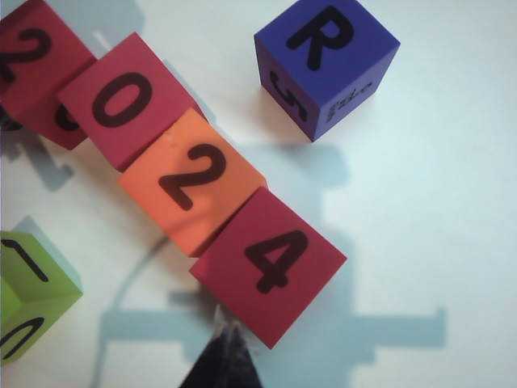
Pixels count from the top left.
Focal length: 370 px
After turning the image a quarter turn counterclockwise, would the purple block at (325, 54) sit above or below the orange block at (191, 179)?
Above

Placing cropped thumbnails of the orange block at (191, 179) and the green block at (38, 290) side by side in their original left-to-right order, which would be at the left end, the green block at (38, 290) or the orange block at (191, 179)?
The green block

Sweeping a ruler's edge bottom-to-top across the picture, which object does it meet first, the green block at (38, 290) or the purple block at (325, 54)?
The green block

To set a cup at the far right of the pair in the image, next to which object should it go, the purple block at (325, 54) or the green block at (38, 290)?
The purple block

